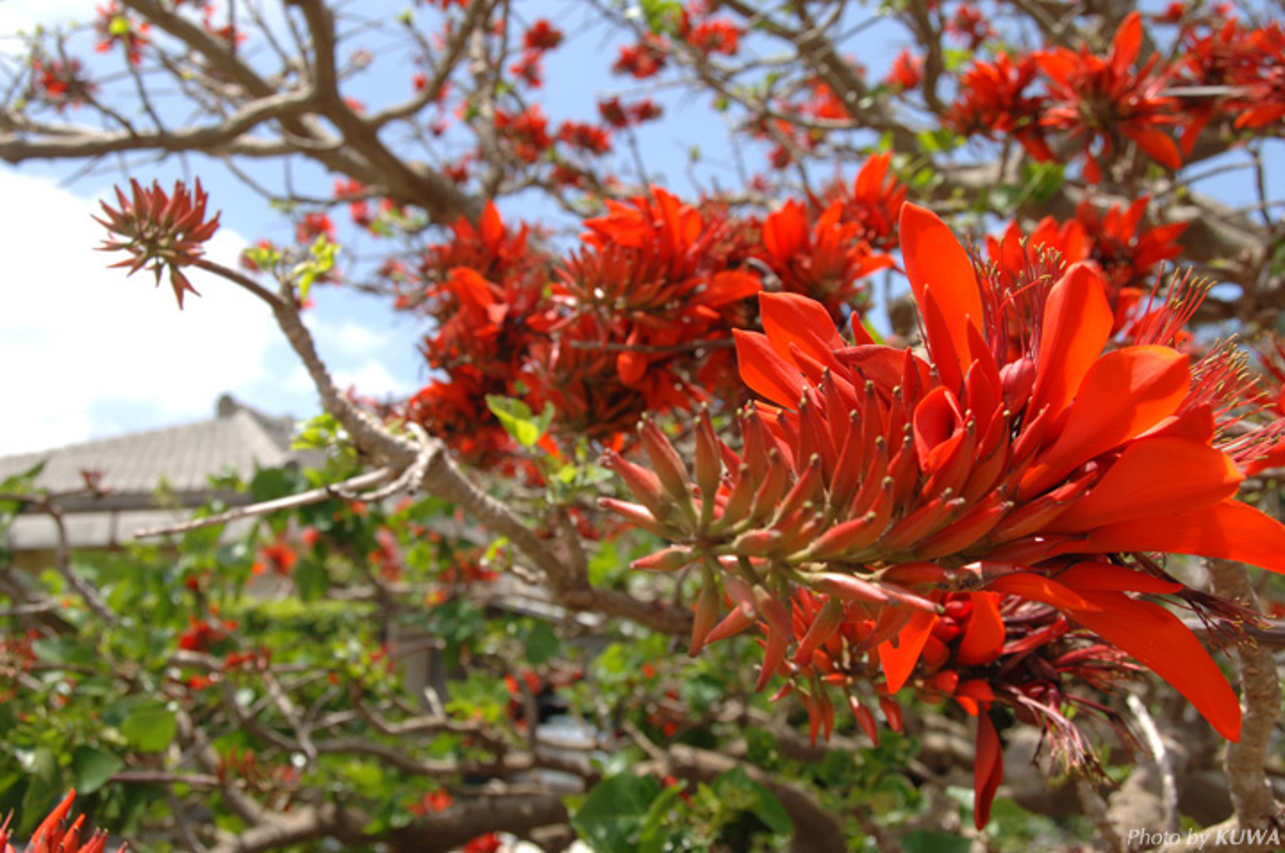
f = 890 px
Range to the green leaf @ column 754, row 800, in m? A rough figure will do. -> 0.54
